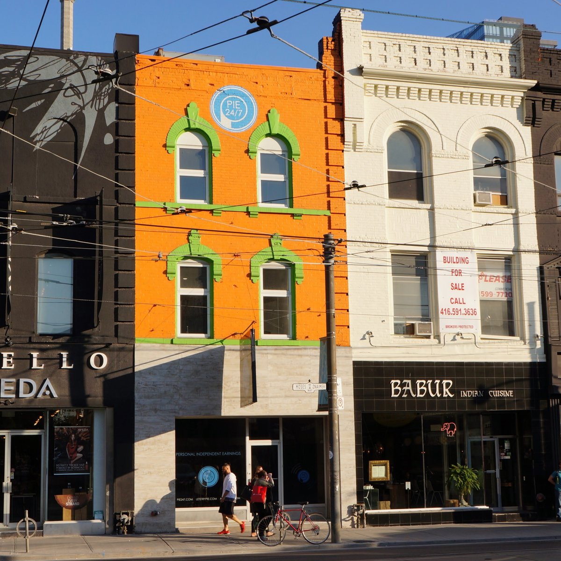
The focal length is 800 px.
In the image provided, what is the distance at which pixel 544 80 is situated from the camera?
24.0 metres

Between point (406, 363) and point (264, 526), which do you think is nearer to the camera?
point (264, 526)

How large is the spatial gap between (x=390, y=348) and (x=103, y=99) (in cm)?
1006

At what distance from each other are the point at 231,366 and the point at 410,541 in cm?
614

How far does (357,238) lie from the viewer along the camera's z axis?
72.4 ft

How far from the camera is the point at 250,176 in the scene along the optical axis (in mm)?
21531

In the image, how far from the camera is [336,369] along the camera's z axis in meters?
20.6

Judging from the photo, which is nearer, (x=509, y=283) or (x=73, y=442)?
(x=73, y=442)

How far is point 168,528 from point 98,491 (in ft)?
6.32

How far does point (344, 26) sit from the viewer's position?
887 inches

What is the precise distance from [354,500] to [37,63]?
546 inches

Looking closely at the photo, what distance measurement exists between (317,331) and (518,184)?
754 cm

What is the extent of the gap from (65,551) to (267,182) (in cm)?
1072

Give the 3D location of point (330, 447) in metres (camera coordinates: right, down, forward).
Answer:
(1.13, 3.74, 17.92)

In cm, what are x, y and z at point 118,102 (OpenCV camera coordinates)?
(-422, -464, 2073)

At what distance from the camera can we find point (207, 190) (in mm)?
21344

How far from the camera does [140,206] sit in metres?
20.5

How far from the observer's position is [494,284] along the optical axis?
23.1 meters

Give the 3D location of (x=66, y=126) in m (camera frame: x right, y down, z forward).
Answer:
(-5.45, -3.93, 20.33)

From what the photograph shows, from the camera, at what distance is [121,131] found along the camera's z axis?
67.7ft
